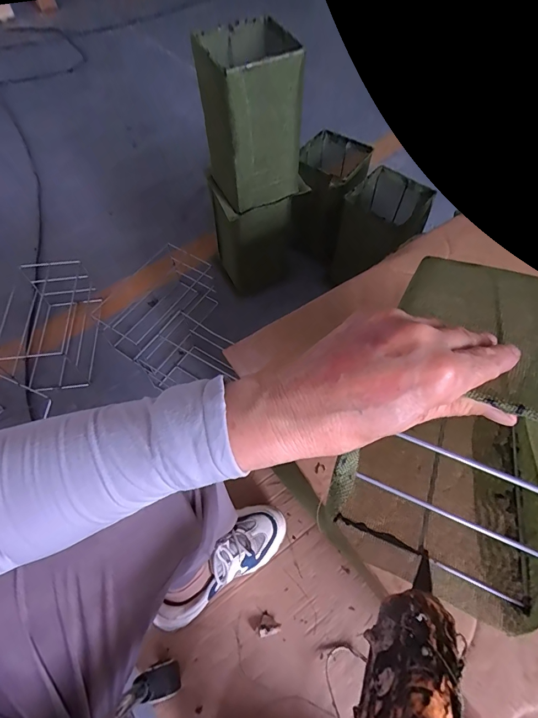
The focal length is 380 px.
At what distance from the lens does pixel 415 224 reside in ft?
2.613

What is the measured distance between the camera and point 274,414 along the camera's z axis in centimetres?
19.8

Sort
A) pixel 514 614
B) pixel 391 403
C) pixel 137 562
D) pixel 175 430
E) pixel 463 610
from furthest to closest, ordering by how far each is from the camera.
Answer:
1. pixel 463 610
2. pixel 137 562
3. pixel 514 614
4. pixel 175 430
5. pixel 391 403

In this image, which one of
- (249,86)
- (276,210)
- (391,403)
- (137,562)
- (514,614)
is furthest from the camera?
(276,210)

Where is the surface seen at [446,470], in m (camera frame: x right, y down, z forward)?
(0.192, 0.120, 0.407)

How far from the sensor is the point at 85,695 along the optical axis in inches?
12.30

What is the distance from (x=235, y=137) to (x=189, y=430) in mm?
595

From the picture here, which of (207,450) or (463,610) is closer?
(207,450)

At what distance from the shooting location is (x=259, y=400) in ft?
0.665

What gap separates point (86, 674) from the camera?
304 mm

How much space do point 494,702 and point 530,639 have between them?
0.201 feet

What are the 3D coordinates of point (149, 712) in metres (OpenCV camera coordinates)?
(-0.179, 0.528, 0.561)

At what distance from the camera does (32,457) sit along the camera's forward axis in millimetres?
225

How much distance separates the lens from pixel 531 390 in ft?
0.664

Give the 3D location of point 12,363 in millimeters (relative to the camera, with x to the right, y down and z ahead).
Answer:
(-531, 9, 777)

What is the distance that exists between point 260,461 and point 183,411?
50 millimetres

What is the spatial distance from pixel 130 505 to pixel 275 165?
68.0 cm

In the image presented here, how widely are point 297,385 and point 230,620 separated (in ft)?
1.976

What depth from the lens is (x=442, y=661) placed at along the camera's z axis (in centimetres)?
19.8

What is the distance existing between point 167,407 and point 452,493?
0.336m

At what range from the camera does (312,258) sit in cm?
97.2

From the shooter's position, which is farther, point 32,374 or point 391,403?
point 32,374

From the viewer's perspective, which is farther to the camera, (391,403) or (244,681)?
(244,681)
